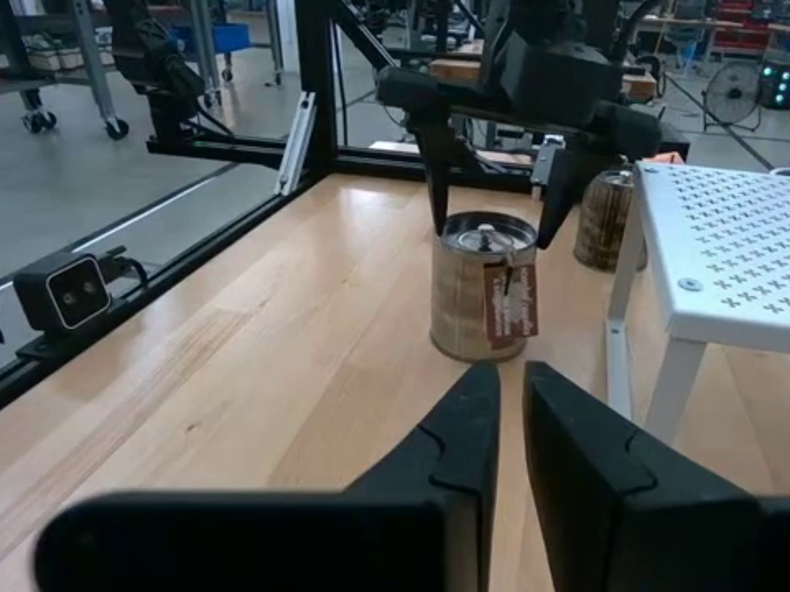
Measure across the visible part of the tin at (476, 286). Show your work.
Physical size ≈ 7.4 cm
Edge pixels: (432, 286), (535, 286)
Size in pixels = 535 - 432 = 103 px
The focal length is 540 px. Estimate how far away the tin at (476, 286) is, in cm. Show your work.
Depth = focal length · physical size / size in pixels = 540 · 7.4 / 103 = 38.8 cm
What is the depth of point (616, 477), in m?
0.062
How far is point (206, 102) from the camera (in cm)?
80.7
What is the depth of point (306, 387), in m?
0.362
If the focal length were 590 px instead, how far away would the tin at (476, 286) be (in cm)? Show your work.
Depth = focal length · physical size / size in pixels = 590 · 7.4 / 103 = 42.4 cm
